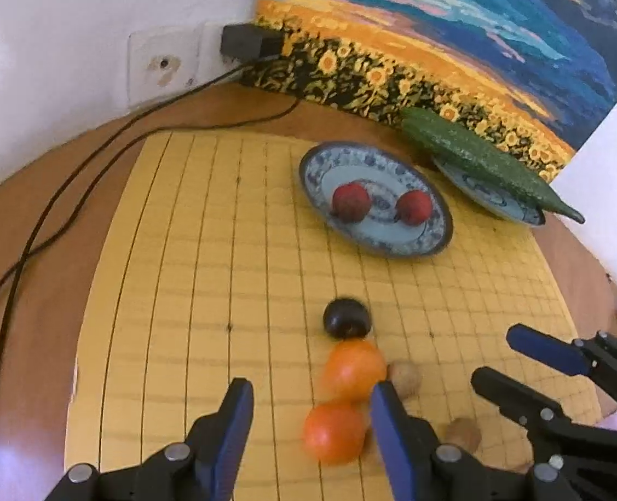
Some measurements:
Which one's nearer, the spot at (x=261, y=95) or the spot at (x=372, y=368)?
The spot at (x=372, y=368) is nearer the lens.

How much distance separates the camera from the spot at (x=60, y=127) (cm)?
Close to 24.7 centimetres.

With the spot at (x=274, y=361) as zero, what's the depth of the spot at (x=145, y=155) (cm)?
That's about 8.5 centimetres.

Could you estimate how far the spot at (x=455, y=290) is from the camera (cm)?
It's 26.3 centimetres away.

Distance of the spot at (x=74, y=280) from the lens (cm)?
About 18.0 centimetres.

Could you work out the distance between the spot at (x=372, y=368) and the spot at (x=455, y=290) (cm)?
About 13.8 centimetres.

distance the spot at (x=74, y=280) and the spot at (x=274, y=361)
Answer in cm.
They're about 14.3 centimetres apart.

